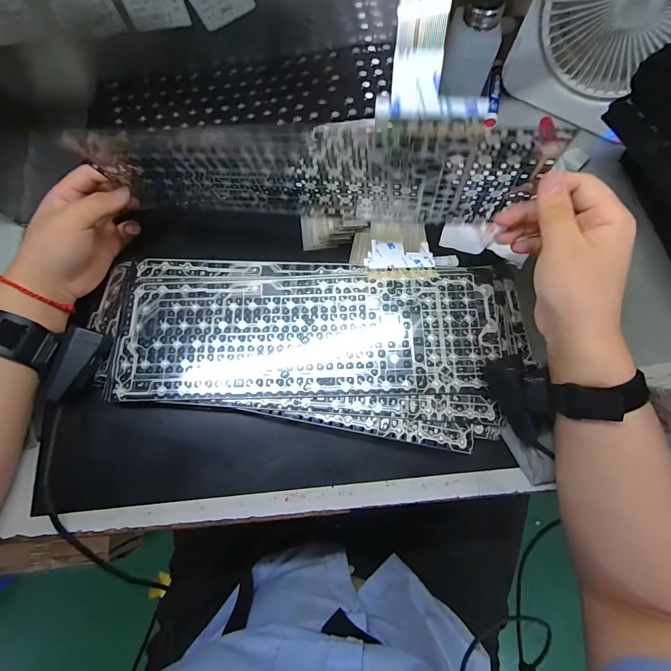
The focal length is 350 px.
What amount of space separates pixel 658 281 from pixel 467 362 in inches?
10.34

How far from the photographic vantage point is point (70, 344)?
0.323 m

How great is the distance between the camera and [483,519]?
1.799 feet

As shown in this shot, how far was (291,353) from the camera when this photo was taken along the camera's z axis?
0.339 meters

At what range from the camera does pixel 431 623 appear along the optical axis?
42.6cm

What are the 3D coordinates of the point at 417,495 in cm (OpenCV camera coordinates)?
(7.4, 14.4, 31.8)

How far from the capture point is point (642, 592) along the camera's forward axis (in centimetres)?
26.3

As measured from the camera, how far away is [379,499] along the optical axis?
0.318m

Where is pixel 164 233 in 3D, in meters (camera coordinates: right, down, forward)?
(-0.201, -0.119, 0.413)

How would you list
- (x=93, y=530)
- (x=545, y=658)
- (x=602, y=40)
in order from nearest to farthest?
(x=93, y=530), (x=602, y=40), (x=545, y=658)

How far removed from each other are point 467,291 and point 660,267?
0.792 feet

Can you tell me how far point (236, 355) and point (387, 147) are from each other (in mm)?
220

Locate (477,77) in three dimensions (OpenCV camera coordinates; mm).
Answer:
(168, -306, 418)

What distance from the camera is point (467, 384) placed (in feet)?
1.080

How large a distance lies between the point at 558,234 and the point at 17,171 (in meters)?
0.573

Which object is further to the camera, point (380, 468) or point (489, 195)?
point (380, 468)

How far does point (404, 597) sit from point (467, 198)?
45.1cm

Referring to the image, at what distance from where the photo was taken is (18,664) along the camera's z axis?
1.614ft

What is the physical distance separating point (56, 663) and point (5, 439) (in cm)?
46.2

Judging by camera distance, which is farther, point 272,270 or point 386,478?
point 272,270

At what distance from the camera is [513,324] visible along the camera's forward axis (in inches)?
14.26

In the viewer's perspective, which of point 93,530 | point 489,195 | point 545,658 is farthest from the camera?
point 545,658

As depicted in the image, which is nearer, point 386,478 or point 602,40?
point 386,478
